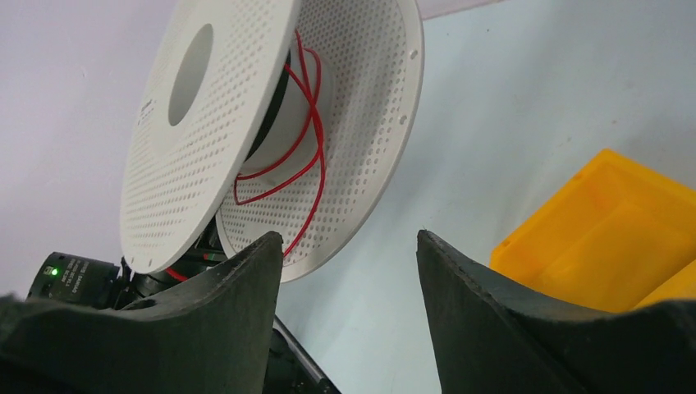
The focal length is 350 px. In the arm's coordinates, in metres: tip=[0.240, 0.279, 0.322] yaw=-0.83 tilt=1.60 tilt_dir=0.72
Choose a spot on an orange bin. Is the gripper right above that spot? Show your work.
Orange bin: pixel (600, 250)
Where the gripper would land: (581, 378)
Error right in the image ≈ 0.061 m
Error up in the image ≈ 0.105 m
Image right, in the arm's axes = (cos(yaw), sin(yaw)) = (cos(-0.83), sin(-0.83)) = (0.675, -0.738)
Image up, in the arm's axes = (-sin(yaw), cos(yaw)) = (0.738, 0.675)
Move = error right * image right + error up * image up = 0.061 * (0.675, -0.738) + 0.105 * (0.738, 0.675) = (0.119, 0.026) m
Goal = tip + move = (0.240, 0.279) + (0.119, 0.026) = (0.359, 0.305) m
Distance to move = sqrt(0.119^2 + 0.026^2) = 0.122 m
Lined up (within 0.02 m)? 0.122 >= 0.02, so no
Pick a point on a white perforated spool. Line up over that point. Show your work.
White perforated spool: pixel (364, 33)
Where the gripper would land: (581, 378)
Error right in the image ≈ 0.030 m (as if seen from straight overhead; perspective puts the point's pixel left of the landing spot)
Error up in the image ≈ 0.113 m
Image right, in the arm's axes = (cos(yaw), sin(yaw)) = (cos(-0.83), sin(-0.83)) = (0.675, -0.738)
Image up, in the arm's axes = (-sin(yaw), cos(yaw)) = (0.738, 0.675)
Move = error right * image right + error up * image up = 0.030 * (0.675, -0.738) + 0.113 * (0.738, 0.675) = (0.104, 0.054) m
Goal = tip + move = (0.240, 0.279) + (0.104, 0.054) = (0.344, 0.333) m
Distance to move = sqrt(0.104^2 + 0.054^2) = 0.117 m
Lined up to begin with (within 0.02 m)? 0.117 >= 0.02, so no
